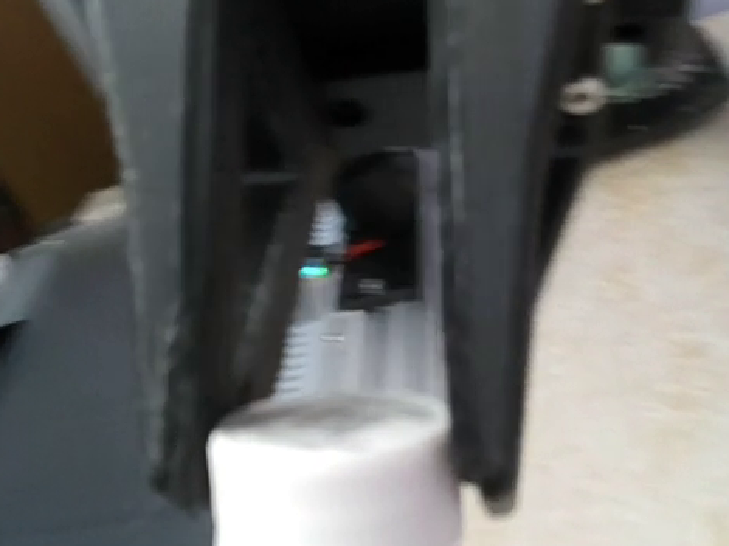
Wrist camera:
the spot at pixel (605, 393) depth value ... 0.425 m
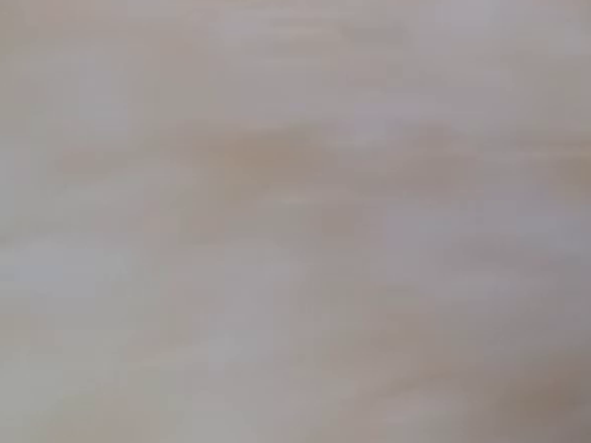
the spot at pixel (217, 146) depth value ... 0.161 m
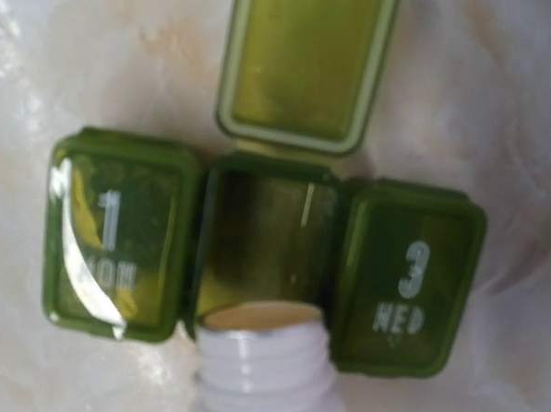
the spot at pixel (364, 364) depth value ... 0.096 m
